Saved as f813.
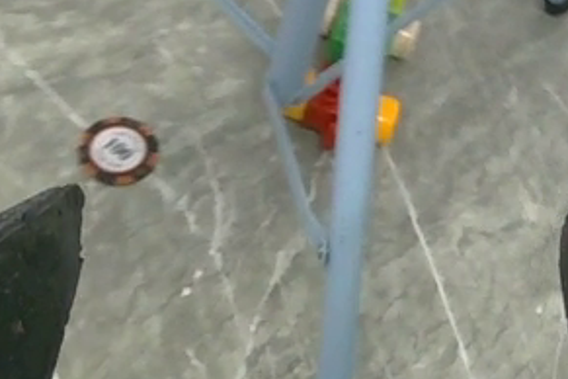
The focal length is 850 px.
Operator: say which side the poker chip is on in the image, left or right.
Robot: left
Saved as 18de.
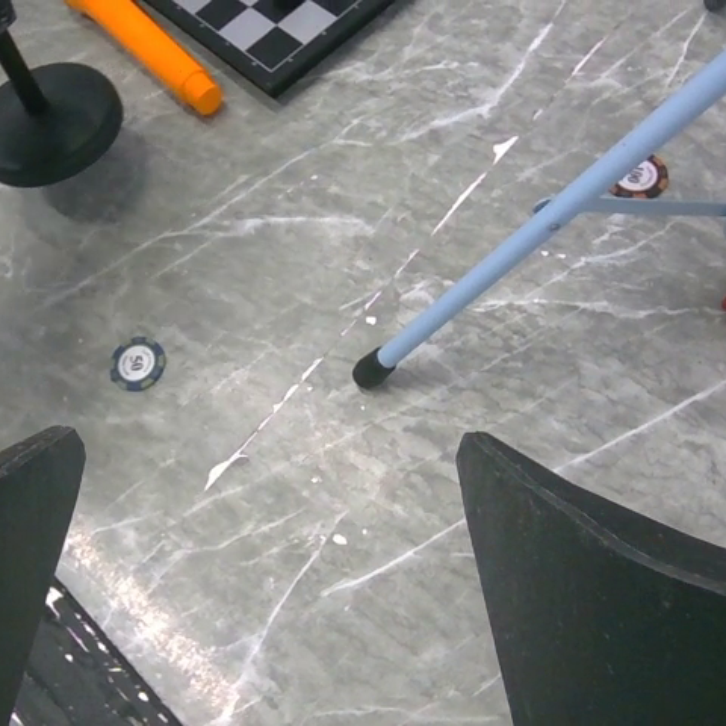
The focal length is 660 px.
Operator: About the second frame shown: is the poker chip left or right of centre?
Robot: left
